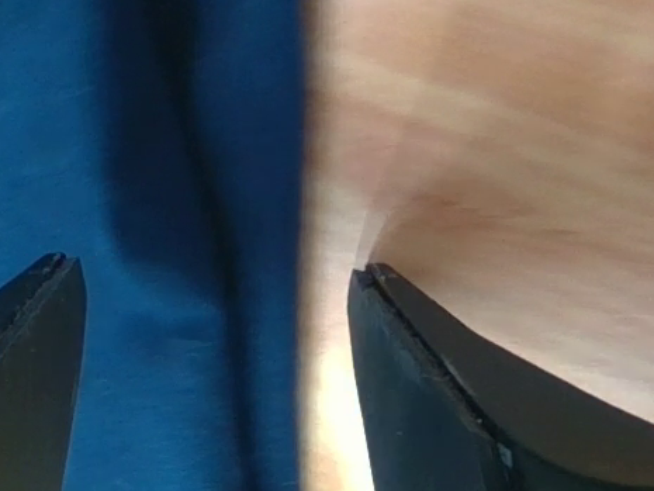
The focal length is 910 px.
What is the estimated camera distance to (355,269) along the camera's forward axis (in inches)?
6.08

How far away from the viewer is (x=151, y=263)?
161 millimetres

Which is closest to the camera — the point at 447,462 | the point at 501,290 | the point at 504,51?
the point at 447,462

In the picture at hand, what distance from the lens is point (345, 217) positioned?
5.88 inches

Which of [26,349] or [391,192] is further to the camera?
[391,192]

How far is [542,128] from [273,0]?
0.042 metres

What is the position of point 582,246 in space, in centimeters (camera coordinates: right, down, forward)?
(3.6, 0.0, 13.6)

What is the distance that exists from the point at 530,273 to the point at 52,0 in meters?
0.087

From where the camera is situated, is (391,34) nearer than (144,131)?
Yes

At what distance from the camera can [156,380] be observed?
179 millimetres

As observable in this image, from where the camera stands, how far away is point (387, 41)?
130 mm

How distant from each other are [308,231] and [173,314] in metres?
0.032

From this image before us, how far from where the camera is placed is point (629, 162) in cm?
12.7

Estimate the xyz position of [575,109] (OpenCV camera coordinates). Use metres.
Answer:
(0.033, -0.019, 0.126)

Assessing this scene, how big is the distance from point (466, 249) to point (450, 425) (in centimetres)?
5.8

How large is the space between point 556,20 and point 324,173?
0.144 feet

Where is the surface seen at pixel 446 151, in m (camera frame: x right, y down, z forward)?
(0.017, -0.014, 0.136)

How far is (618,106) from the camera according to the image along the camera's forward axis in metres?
0.123

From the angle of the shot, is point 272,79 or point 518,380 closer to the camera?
point 518,380

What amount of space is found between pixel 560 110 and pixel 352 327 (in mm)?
51

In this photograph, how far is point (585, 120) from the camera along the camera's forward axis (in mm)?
126

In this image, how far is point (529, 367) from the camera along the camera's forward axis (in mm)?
100

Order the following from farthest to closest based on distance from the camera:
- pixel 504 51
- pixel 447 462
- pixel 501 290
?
pixel 501 290 > pixel 504 51 > pixel 447 462
